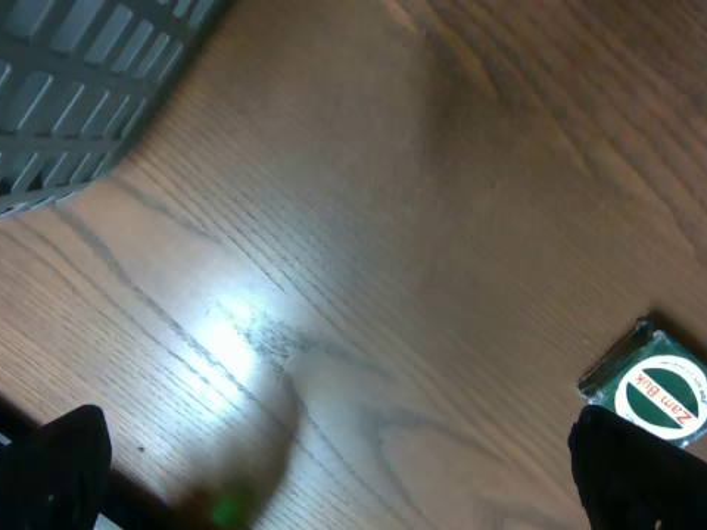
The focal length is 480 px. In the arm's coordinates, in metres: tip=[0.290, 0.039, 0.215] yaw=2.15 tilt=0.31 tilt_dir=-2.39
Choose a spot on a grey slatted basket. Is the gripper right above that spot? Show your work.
Grey slatted basket: pixel (15, 87)
Where the gripper would land: (351, 265)
Error right in the image ≈ -0.116 m
Error up in the image ≈ 0.084 m
Image right, in the arm's axes = (cos(yaw), sin(yaw)) = (cos(2.15), sin(2.15)) = (-0.547, 0.837)
Image up, in the arm's axes = (-sin(yaw), cos(yaw)) = (-0.837, -0.547)
Move = error right * image right + error up * image up = -0.116 * (-0.547, 0.837) + 0.084 * (-0.837, -0.547) = (-0.007, -0.143) m
Goal = tip + move = (0.290, 0.039) + (-0.007, -0.143) = (0.283, -0.104) m
Length of the move = sqrt((-0.007)^2 + (-0.143)^2) = 0.143 m
Lined up (within 0.02 m)? 0.143 >= 0.02, so no
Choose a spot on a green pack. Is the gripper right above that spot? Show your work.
Green pack: pixel (650, 382)
Where the gripper would land: (351, 265)
Error right in the image ≈ 0.186 m
Error up in the image ≈ -0.065 m
Image right, in the arm's axes = (cos(yaw), sin(yaw)) = (cos(2.15), sin(2.15)) = (-0.547, 0.837)
Image up, in the arm's axes = (-sin(yaw), cos(yaw)) = (-0.837, -0.547)
Move = error right * image right + error up * image up = 0.186 * (-0.547, 0.837) + (-0.065) * (-0.837, -0.547) = (-0.047, 0.191) m
Goal = tip + move = (0.290, 0.039) + (-0.047, 0.191) = (0.243, 0.230) m
Length of the move = sqrt((-0.047)^2 + 0.191^2) = 0.197 m
Lined up (within 0.02 m)? 0.197 >= 0.02, so no
